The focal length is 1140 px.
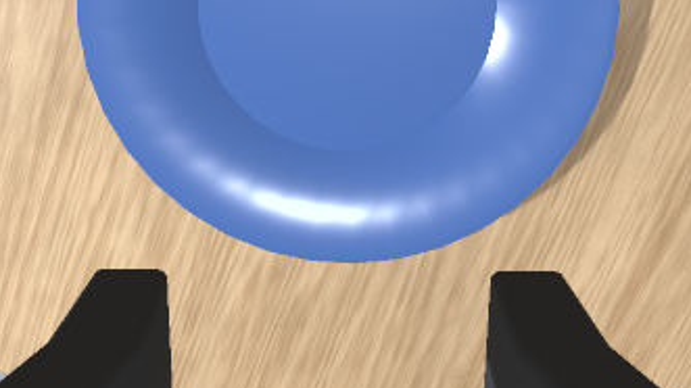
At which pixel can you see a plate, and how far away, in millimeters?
[347, 9], 386 millimeters

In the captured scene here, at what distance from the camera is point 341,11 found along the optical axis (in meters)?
0.387

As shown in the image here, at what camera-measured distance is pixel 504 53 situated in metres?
0.388

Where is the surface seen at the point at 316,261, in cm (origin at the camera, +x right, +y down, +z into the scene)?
(-1.1, 2.5, 42.8)

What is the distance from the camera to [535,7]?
37.9cm

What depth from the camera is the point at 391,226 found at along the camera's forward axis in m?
0.407

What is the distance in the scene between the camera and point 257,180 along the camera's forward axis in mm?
404

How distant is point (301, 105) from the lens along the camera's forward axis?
40.0 centimetres

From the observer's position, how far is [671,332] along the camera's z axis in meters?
0.434

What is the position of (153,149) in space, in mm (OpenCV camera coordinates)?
(-67, -16, 397)

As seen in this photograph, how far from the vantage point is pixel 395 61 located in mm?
393
